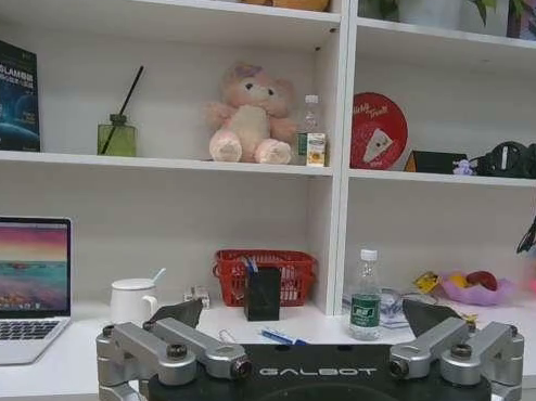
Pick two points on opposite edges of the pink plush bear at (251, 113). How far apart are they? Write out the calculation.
Real size ≈ 21.4 cm
Endpoints: (206, 113), (289, 113)
Size in pixels = 289 - 206 = 83 px
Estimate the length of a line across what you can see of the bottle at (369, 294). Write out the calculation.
Real size ≈ 5.3 cm
Endpoints: (353, 294), (380, 295)
Size in pixels = √((380 - 353)² + (295 - 294)²) = 27 px
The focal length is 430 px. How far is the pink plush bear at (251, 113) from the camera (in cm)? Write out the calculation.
Depth = focal length · real size / size in pixels = 430 · 21.4 / 83 = 110.9 cm
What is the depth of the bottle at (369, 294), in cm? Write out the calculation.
Depth = focal length · real size / size in pixels = 430 · 5.3 / 27 = 84.4 cm
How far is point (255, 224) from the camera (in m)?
1.18
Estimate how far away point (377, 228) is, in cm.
124.8
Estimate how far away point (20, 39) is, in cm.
104.5
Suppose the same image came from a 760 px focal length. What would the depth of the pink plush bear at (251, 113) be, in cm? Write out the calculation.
Depth = focal length · real size / size in pixels = 760 · 21.4 / 83 = 196.0 cm
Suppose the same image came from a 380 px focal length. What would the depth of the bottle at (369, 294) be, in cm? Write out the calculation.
Depth = focal length · real size / size in pixels = 380 · 5.3 / 27 = 74.6 cm
